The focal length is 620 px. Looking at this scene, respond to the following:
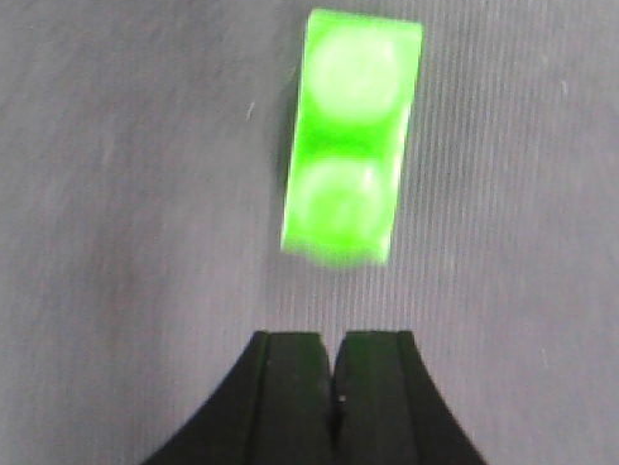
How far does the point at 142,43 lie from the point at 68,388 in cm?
12.6

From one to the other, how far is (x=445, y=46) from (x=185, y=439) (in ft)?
0.502

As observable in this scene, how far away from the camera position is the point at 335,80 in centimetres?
16.6

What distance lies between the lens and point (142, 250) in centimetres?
21.8

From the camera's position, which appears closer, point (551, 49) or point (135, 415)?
point (551, 49)

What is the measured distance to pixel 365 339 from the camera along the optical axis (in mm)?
104

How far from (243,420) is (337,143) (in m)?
0.099

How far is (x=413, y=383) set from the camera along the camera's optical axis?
0.302ft

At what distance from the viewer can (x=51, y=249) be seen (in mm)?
220

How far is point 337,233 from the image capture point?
0.175 m

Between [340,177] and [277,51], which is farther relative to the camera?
[277,51]

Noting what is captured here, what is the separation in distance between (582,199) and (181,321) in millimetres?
142

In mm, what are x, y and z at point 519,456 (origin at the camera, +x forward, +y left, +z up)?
(224, -74, -78)

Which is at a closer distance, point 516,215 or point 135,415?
point 516,215

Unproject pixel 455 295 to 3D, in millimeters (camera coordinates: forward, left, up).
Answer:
(214, -50, -21)

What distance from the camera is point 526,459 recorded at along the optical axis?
224 mm

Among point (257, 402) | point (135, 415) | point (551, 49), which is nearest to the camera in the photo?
point (257, 402)

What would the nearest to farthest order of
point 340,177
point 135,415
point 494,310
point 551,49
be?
1. point 340,177
2. point 551,49
3. point 494,310
4. point 135,415

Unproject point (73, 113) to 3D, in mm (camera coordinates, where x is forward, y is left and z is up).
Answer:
(208, 78, 40)

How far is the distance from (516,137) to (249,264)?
9.8cm

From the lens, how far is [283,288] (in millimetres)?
218

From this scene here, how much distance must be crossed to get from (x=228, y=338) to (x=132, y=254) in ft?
0.146

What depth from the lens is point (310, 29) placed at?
0.548ft
